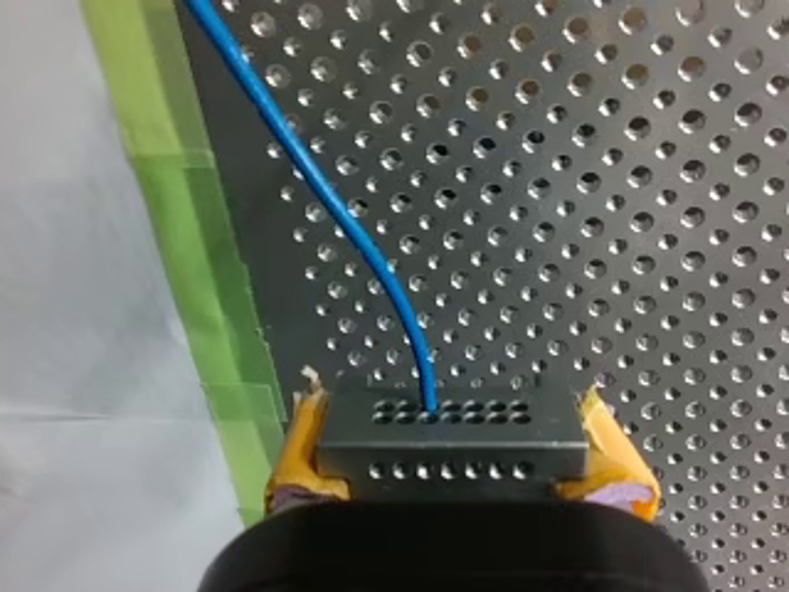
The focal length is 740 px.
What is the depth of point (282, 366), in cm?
38.2
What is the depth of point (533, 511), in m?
0.08
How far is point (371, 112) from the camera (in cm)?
30.4
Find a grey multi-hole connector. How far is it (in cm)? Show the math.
Location: (491, 450)
Endpoints: (322, 438), (585, 450)
Size in pixels = √((585 − 322)² + (450 − 438)²) = 263 px
True size ≈ 4.0 cm
Distance = focal length × true size ÷ size in pixels = 740 × 4.0 ÷ 263 = 11.3 cm
